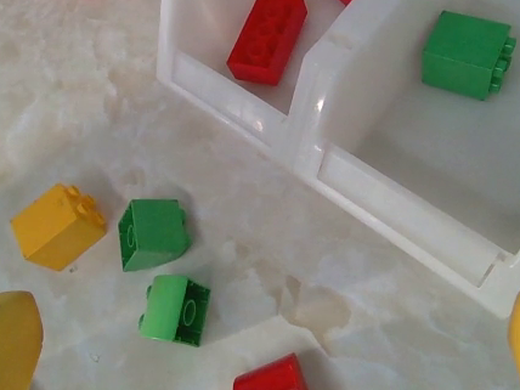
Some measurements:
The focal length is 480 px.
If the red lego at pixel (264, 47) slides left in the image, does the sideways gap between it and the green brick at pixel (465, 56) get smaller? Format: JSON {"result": "no"}
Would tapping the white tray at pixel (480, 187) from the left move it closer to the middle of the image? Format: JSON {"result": "no"}
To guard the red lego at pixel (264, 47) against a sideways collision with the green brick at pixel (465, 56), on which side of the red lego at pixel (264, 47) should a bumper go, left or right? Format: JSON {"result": "right"}
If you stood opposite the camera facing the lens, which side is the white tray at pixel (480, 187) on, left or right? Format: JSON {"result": "left"}
